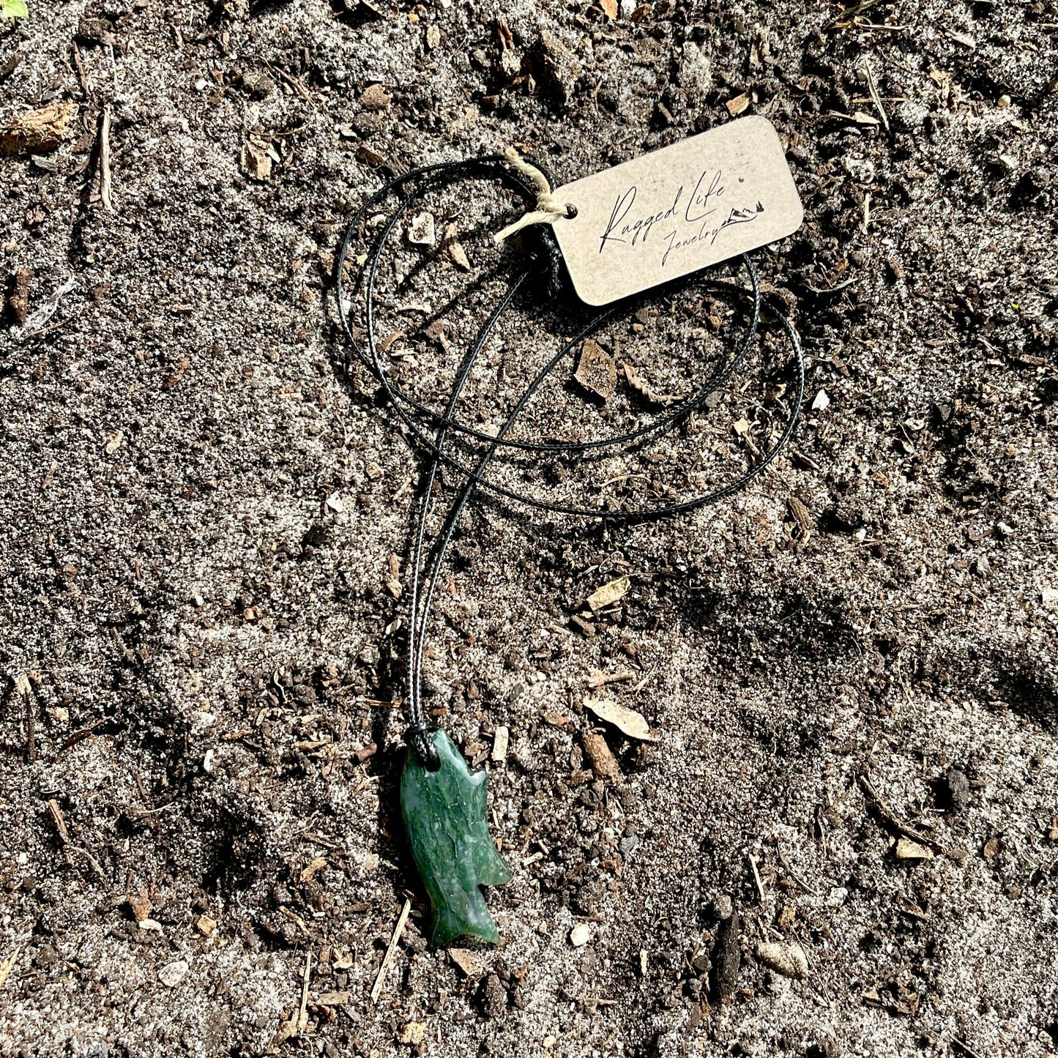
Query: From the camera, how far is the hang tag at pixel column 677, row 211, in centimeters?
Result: Approx. 34.5 centimeters.
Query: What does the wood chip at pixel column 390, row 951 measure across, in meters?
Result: Approx. 0.002 meters.
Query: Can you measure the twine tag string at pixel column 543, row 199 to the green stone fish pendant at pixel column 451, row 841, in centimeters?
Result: Approx. 15.9 centimeters.
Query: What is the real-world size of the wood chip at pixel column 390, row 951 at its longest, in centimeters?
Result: Approx. 2.6 centimeters.
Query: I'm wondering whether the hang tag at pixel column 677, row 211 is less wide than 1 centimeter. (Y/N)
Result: N.
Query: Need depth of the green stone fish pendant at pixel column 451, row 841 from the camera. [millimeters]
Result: Approx. 322 millimeters.
